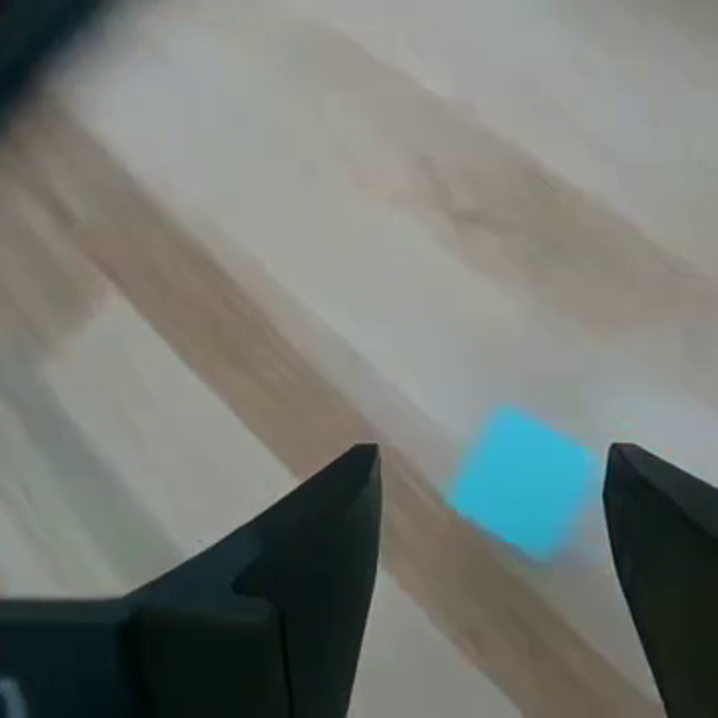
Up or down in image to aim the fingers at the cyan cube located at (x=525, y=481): down
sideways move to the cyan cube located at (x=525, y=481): 1.5 cm right
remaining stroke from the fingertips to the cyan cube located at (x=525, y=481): 5.3 cm
